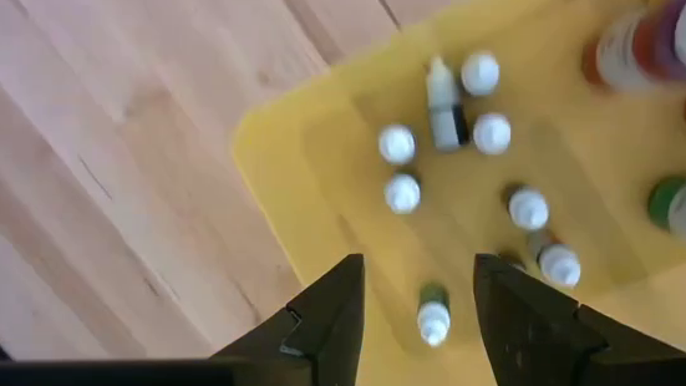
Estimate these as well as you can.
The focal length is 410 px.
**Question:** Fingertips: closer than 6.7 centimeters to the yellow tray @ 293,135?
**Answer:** No.

